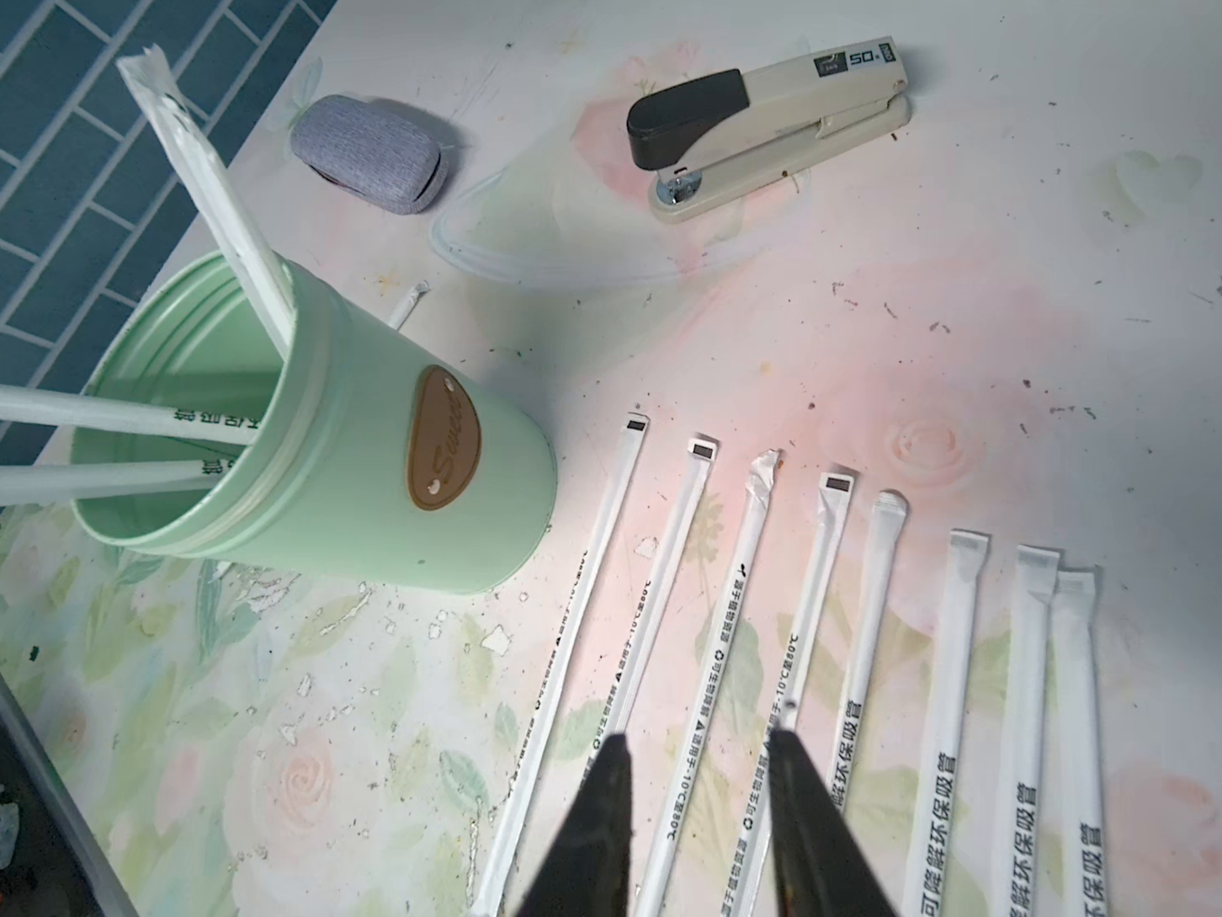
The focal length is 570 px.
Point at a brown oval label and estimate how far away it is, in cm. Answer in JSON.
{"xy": [443, 441], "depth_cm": 23.8}
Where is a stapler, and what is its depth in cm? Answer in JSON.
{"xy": [735, 129], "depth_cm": 30.4}
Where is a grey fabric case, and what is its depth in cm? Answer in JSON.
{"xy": [353, 140], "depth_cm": 42.7}
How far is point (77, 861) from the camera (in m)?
0.34
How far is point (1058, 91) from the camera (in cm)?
29.7
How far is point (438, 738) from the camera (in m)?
0.29
